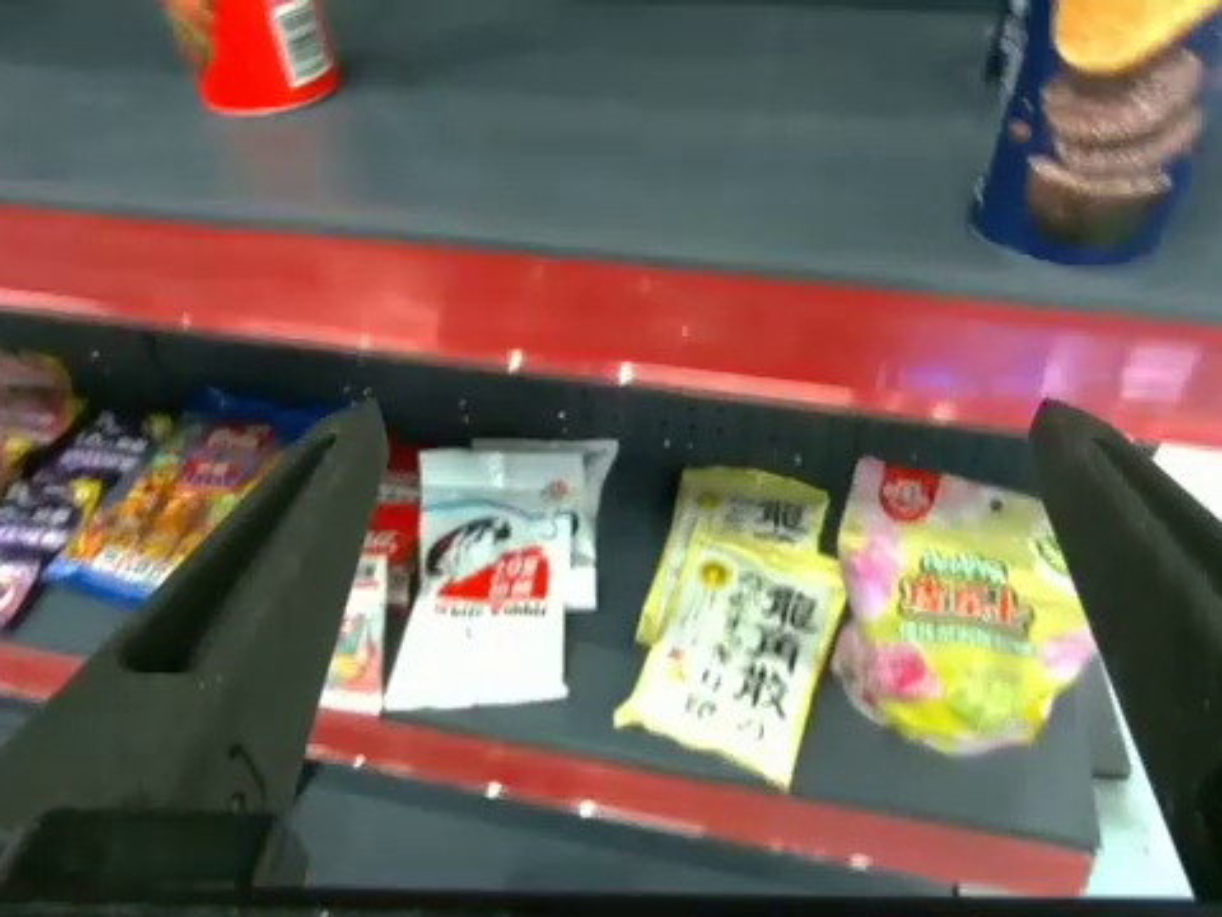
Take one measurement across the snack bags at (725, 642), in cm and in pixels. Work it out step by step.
True span: about 12.4 cm
Opposite edges: (665, 619), (817, 677)
Span in the image = sqrt((817 - 665)^2 + (677 - 619)^2) = 163 px
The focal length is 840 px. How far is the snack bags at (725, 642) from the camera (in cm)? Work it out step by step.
Distance from the camera = focal length * true span / span in the image = 840 * 12.4 / 163 = 63.9 cm
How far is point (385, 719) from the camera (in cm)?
63.7
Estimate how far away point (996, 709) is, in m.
0.581
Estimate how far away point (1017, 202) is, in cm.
28.0
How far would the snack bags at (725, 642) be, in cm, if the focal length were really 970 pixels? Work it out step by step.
Distance from the camera = focal length * true span / span in the image = 970 * 12.4 / 163 = 73.8 cm
